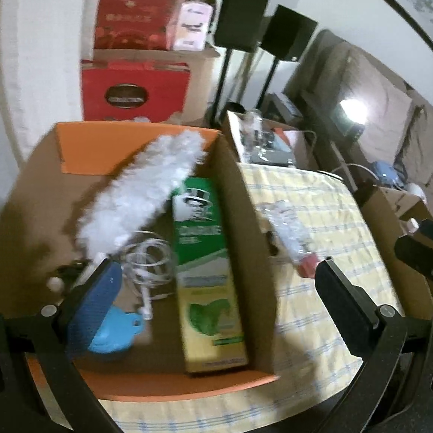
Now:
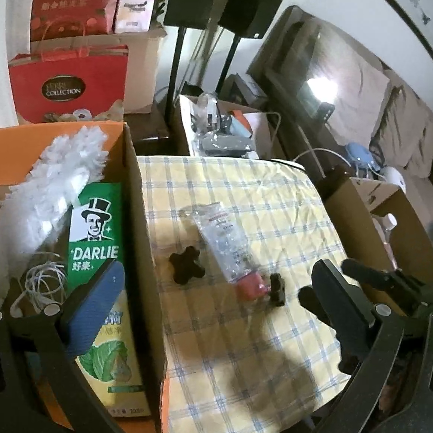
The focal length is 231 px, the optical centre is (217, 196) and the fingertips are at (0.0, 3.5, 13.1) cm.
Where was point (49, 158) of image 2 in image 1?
[157, 151]
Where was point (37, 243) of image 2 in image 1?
[141, 222]
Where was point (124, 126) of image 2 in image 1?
[218, 133]
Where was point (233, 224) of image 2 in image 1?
[296, 217]
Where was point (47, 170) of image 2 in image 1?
[163, 160]
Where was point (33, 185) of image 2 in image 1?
[146, 172]
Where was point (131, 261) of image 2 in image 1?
[230, 238]
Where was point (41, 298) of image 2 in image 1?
[140, 270]
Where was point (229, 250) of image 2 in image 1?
[295, 237]
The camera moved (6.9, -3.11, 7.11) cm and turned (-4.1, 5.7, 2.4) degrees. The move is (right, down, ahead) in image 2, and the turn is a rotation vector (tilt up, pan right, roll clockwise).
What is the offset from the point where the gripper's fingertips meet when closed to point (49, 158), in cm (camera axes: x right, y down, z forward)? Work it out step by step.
In image 1: (157, 151)
Lens distortion: too large to triangulate
Depth by eye: about 17.8 cm
Right of the camera: about -16.3 cm
Down from the camera: about -3.6 cm
Offset = (right, down, depth) - fingertips = (-16.3, -3.6, 17.8) - (0.0, 3.5, 13.1) = (-16.3, -7.1, 4.7) cm
Would closing now pinch that exact spot? no
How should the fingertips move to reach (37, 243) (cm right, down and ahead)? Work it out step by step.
In image 1: (141, 222)
Lens distortion: too large to triangulate
Depth by eye: about 17.5 cm
Right of the camera: about -18.0 cm
Down from the camera: about 4.7 cm
Offset = (right, down, depth) - fingertips = (-18.0, 4.7, 17.5) - (0.0, 3.5, 13.1) = (-18.0, 1.2, 4.4) cm
Would closing now pinch that exact spot? no
